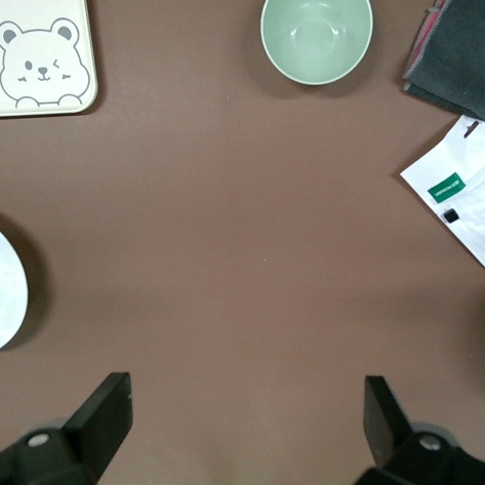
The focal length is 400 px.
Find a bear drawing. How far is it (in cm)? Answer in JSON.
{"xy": [43, 70], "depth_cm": 49.4}
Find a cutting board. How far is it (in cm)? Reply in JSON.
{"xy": [21, 59], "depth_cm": 49.2}
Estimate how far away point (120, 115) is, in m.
0.51
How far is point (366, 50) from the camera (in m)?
0.48
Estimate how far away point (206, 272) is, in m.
0.55
